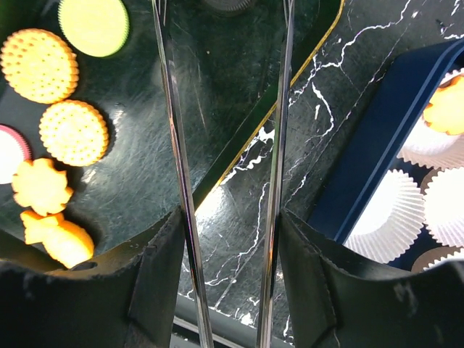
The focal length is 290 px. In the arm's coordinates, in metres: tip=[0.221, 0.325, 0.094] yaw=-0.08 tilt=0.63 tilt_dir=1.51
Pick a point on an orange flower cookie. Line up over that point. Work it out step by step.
Orange flower cookie: at (39, 64)
Where the gripper would land: (233, 176)
Offset right in the image ~ -0.131 m
Offset up in the image ~ 0.084 m
Image right, in the arm's axes = (cos(yaw), sin(yaw)) = (cos(-0.08), sin(-0.08)) = (0.997, -0.080)
Image up, in the arm's axes = (-sin(yaw), cos(yaw)) = (0.080, 0.997)
Move = offset right * image right + offset up * image up = -0.131 * (0.997, -0.080) + 0.084 * (0.080, 0.997) = (-0.124, 0.094) m
Goal = tip + move = (0.221, 0.325) + (-0.124, 0.094) = (0.097, 0.419) m
Distance to move = sqrt((-0.124)**2 + 0.094**2) = 0.156 m
Already lined up (within 0.02 m)? 0.156 >= 0.02, so no
